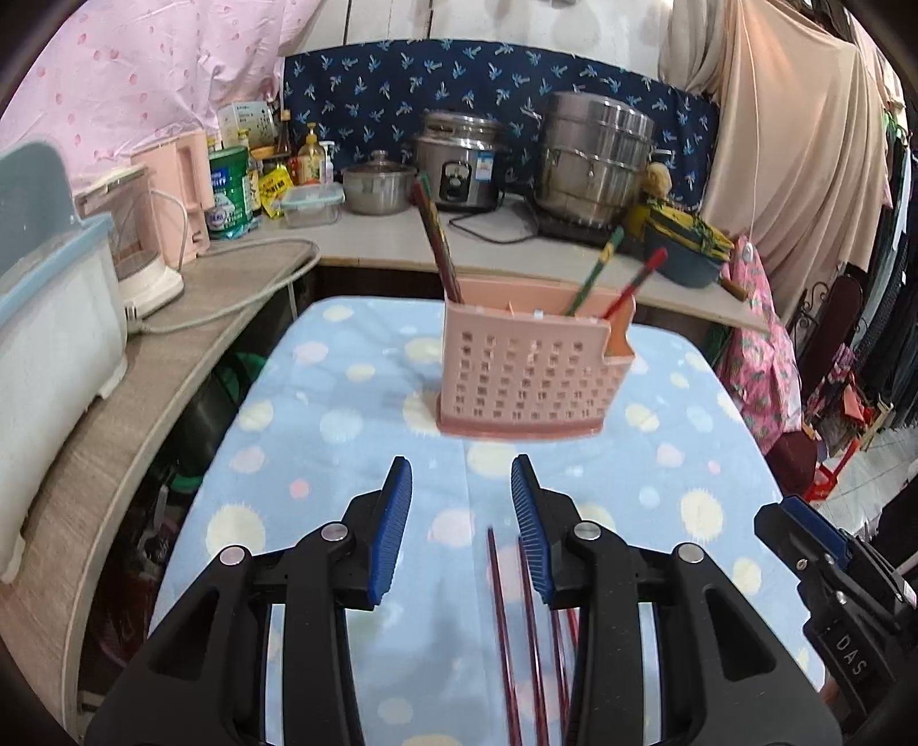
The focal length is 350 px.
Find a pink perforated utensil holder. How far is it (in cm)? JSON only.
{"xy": [524, 369], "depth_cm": 30.1}
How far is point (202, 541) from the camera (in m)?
0.224
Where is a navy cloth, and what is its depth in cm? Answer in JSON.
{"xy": [368, 97], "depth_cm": 83.3}
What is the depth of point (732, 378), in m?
0.763
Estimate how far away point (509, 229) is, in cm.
77.5
